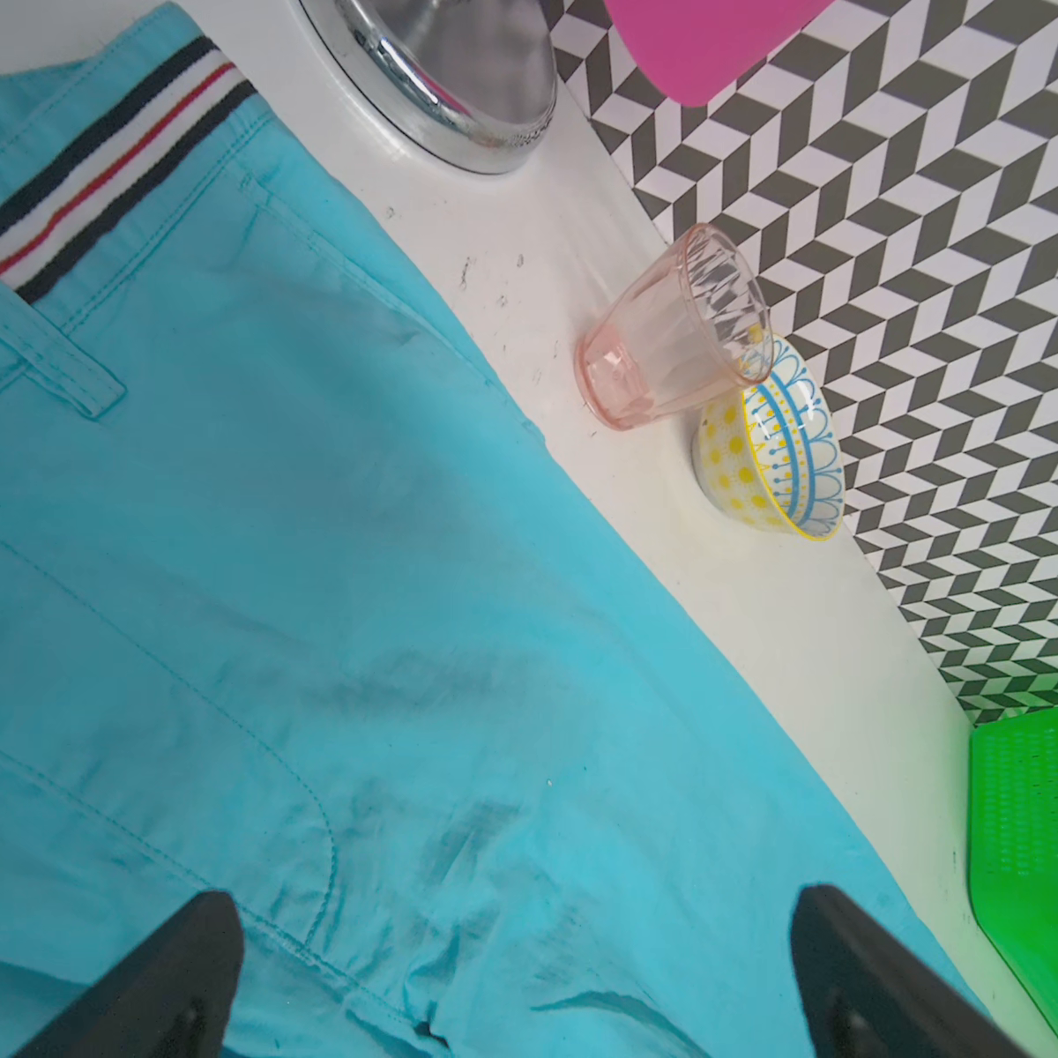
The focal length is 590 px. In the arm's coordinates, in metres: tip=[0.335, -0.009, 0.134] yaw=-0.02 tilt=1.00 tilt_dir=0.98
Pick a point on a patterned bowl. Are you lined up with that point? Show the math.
Patterned bowl: at (781, 424)
Going straight down, the gripper lands at: (226, 828)
Error right in the picture ≈ 0.357 m
Error up in the picture ≈ 0.238 m
Picture right, in the arm's axes = (cos(yaw), sin(yaw)) = (cos(-0.02), sin(-0.02)) = (1.000, -0.020)
Picture up, in the arm's axes = (-sin(yaw), cos(yaw)) = (0.020, 1.000)
Move = error right · picture right + error up · picture up = 0.357 · (1.000, -0.020) + 0.238 · (0.020, 1.000) = (0.362, 0.231) m
New position = tip + move = (0.335, -0.009) + (0.362, 0.231) = (0.697, 0.222) m
Distance to move = √(0.362² + 0.231²) = 0.429 m
Lined up (within 0.02 m)? 0.429 ≥ 0.02, so no
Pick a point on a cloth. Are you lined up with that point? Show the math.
Cloth: at (164, 600)
Going straight down, the gripper lands at: (226, 828)
Error right in the picture ≈ -0.027 m
Error up in the picture ≈ 0.062 m
Picture right, in the arm's axes = (cos(yaw), sin(yaw)) = (cos(-0.02), sin(-0.02)) = (1.000, -0.020)
Picture up, in the arm's axes = (-sin(yaw), cos(yaw)) = (0.020, 1.000)
Move = error right · picture right + error up · picture up = -0.027 · (1.000, -0.020) + 0.062 · (0.020, 1.000) = (-0.026, 0.063) m
New position = tip + move = (0.335, -0.009) + (-0.026, 0.063) = (0.309, 0.054) m
Distance to move = √((-0.026)² + 0.063²) = 0.068 m
Lined up (within 0.02 m)? 0.068 ≥ 0.02, so no
